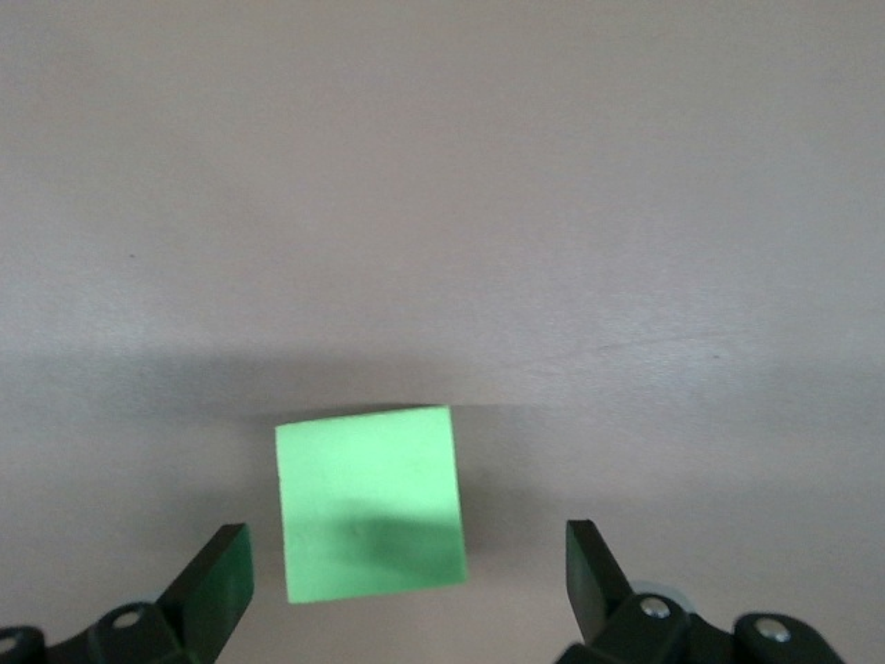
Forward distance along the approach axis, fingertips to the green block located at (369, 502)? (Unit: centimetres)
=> About 1.9 cm, forward only.
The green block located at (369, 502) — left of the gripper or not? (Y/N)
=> Y.
